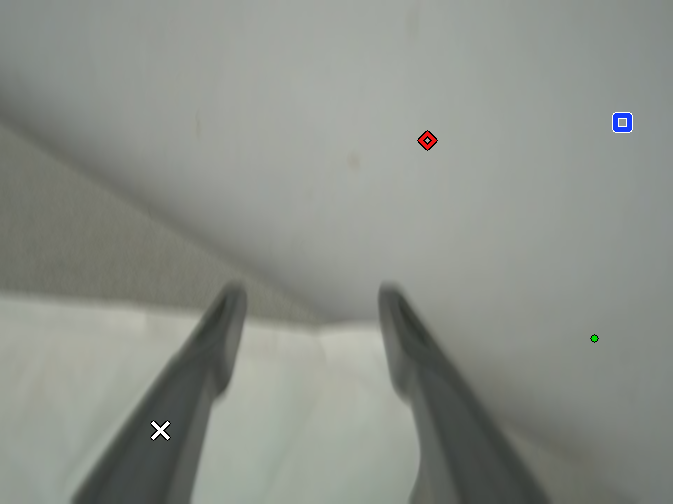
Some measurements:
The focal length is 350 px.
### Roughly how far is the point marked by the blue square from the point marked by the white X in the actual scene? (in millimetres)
224 millimeters

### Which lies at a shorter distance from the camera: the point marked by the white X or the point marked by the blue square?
the point marked by the white X

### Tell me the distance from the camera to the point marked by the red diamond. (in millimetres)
207 millimeters

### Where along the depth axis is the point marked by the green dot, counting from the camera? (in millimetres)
271 millimeters

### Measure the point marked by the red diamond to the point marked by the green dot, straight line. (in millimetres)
204 millimeters

